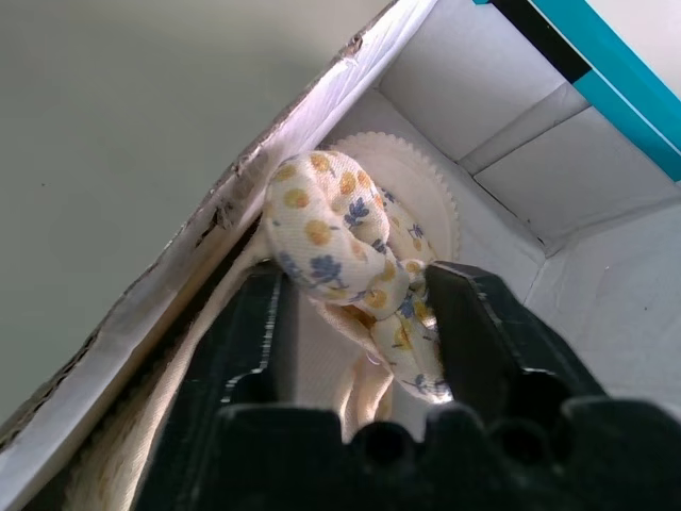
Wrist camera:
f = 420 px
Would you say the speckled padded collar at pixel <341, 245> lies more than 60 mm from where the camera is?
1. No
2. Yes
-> 2. Yes
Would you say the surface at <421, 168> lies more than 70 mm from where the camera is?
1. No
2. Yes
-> 2. Yes
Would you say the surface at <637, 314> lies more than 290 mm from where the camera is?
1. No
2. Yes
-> 1. No
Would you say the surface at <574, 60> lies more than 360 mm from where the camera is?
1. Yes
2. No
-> 2. No
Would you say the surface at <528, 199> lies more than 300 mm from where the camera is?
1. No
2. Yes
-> 1. No
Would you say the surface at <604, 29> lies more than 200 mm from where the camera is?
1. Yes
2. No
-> 2. No
